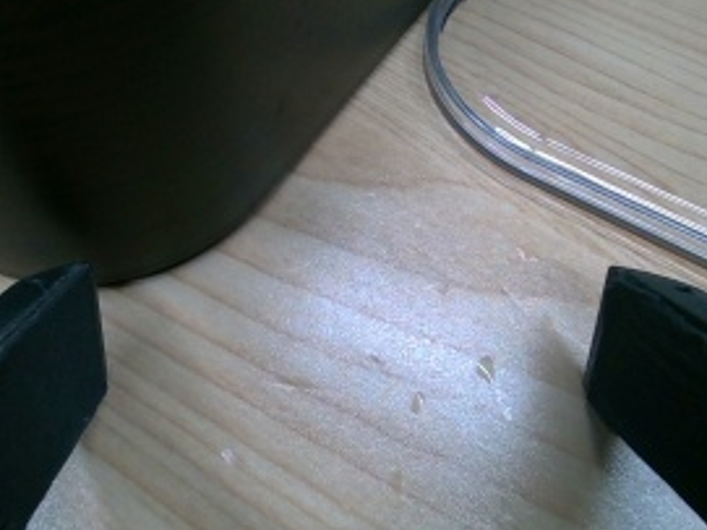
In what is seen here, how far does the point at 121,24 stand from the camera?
6.8 cm

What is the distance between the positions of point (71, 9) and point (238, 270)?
7.3 cm

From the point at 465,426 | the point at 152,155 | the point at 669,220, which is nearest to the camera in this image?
the point at 152,155

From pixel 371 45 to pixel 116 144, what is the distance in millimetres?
81

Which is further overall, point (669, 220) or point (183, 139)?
point (669, 220)

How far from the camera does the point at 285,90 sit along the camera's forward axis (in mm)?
111

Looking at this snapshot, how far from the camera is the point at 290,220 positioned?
0.136m

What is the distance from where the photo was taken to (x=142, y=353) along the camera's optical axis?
0.117 metres

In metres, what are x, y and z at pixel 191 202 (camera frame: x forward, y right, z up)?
(0.110, -0.032, 0.012)

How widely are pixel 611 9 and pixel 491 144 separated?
0.228 feet

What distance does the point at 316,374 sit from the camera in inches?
4.69

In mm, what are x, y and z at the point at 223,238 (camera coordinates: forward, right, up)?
(131, -31, 6)

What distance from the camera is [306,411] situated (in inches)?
4.54

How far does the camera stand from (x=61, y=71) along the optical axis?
0.069 metres

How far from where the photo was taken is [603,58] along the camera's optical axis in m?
0.169

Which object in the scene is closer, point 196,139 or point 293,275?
point 196,139

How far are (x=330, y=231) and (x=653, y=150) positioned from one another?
88 millimetres

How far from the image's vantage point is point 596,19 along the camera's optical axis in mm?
177

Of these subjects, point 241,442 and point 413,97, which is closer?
point 241,442

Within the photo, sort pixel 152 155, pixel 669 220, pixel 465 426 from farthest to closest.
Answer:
1. pixel 669 220
2. pixel 465 426
3. pixel 152 155

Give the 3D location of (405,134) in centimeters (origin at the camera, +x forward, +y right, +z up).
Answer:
(15.0, 1.3, 3.4)

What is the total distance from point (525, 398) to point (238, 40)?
0.089 meters

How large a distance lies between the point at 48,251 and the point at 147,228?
2.0cm
